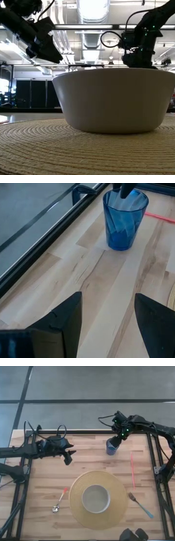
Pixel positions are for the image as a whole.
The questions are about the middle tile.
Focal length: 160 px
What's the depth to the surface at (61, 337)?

About 0.060 m.

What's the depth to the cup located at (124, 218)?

About 0.306 m.

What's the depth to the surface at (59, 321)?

About 0.066 m.

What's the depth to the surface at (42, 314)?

About 0.294 m.

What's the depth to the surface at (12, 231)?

About 1.880 m.

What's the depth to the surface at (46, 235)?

About 0.394 m.

